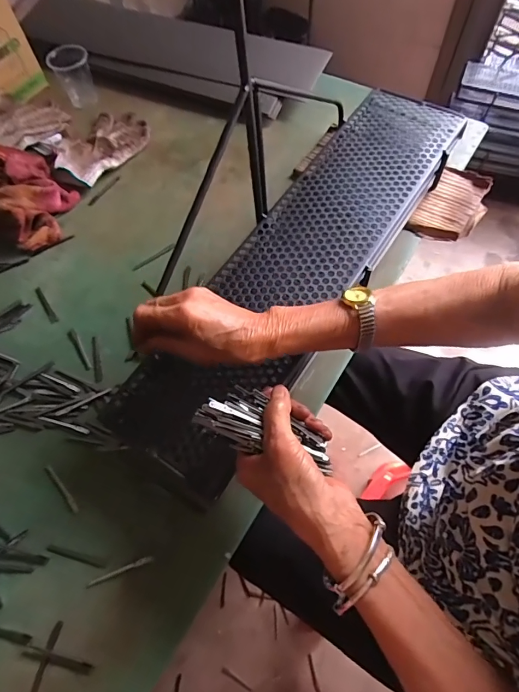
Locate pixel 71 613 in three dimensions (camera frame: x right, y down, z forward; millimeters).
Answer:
(-179, 255, 390)

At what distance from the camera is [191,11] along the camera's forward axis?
1.284 m

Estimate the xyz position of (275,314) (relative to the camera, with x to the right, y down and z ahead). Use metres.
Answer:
(0.015, -0.030, 0.394)

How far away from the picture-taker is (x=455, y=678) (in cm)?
25.9

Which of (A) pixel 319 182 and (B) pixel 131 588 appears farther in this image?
(A) pixel 319 182

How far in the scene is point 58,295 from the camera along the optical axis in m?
0.563

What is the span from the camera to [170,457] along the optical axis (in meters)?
0.392

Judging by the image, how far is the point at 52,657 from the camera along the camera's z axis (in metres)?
0.375

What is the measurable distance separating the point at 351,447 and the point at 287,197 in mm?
714

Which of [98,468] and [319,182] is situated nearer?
[98,468]

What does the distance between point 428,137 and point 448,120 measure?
5.2 centimetres

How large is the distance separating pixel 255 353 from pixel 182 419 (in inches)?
4.37

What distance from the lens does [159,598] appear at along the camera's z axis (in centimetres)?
39.3

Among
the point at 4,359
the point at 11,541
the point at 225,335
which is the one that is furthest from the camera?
the point at 4,359

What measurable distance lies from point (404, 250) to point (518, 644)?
1.441ft

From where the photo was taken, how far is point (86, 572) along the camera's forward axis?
40.6cm

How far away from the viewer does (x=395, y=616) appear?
270mm

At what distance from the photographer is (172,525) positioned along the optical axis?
421mm

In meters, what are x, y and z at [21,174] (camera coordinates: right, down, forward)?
(-0.372, -0.269, 0.640)

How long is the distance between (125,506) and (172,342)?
7.37 inches

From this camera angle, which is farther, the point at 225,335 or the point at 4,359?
the point at 4,359

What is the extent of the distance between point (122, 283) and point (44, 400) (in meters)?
0.185

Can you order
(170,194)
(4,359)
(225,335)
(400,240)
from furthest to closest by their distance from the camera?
(170,194)
(400,240)
(4,359)
(225,335)
